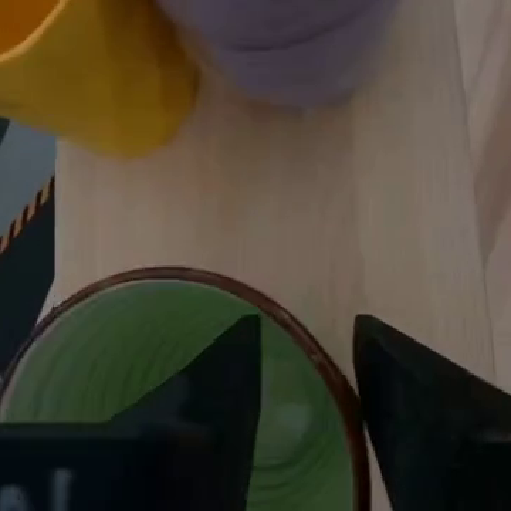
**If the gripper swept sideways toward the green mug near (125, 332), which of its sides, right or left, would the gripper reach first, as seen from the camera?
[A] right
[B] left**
A

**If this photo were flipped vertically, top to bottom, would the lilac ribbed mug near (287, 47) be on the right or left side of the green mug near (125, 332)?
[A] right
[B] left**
A

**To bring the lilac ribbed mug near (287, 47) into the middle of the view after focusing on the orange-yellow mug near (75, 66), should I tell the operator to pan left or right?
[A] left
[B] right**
B

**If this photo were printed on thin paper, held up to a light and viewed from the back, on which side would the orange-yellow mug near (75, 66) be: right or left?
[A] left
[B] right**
B

